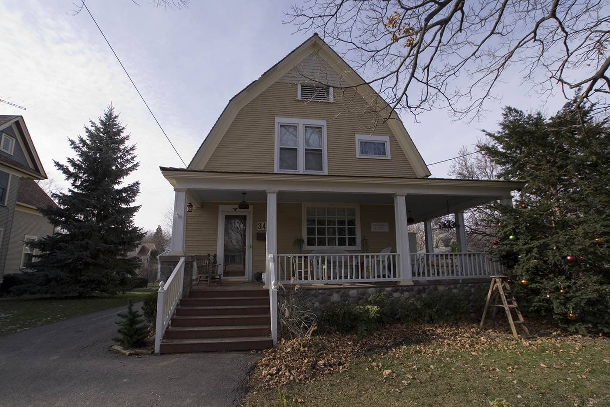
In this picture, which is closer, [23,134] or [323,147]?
[323,147]

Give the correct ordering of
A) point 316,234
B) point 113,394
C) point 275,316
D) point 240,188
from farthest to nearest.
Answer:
point 316,234 → point 240,188 → point 275,316 → point 113,394

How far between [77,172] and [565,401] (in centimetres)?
1585

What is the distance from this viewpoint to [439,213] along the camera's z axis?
11266 millimetres

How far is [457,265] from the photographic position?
813 cm

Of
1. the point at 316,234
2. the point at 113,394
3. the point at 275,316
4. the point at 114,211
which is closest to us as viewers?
the point at 113,394

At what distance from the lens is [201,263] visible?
8.68 metres

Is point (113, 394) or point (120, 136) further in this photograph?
point (120, 136)

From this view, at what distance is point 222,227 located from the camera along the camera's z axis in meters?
9.46

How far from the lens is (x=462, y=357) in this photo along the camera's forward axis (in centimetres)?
504

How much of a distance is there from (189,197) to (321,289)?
163 inches

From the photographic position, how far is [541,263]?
6.51 meters

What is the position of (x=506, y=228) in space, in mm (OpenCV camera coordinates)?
(4248, 525, 6918)

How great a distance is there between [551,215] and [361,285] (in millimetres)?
4131

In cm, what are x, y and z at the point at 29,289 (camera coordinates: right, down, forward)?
(-1010, 316, 1200)

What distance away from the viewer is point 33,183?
714 inches

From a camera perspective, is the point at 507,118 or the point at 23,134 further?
the point at 23,134

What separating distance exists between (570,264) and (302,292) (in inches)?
203

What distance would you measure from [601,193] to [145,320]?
9.33 meters

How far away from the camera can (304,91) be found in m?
10.3

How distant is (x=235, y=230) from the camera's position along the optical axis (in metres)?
9.59

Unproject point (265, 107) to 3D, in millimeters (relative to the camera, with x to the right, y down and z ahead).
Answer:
(-1209, -2894, 9930)

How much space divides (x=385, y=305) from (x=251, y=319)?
2.73m
